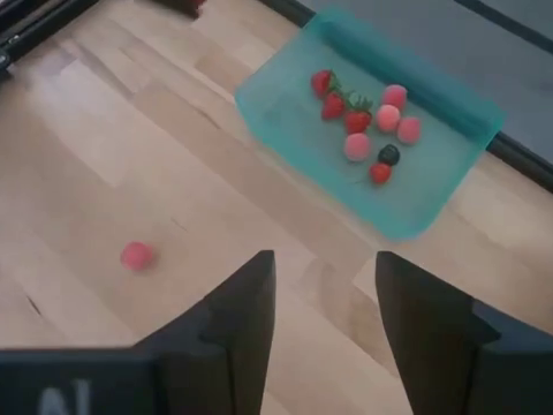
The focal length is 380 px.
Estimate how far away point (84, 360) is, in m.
0.034
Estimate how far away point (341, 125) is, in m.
0.480
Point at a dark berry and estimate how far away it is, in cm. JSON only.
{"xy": [387, 157], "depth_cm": 44.6}
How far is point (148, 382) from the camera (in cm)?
3.5
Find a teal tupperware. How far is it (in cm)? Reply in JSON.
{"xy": [339, 45], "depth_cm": 50.3}
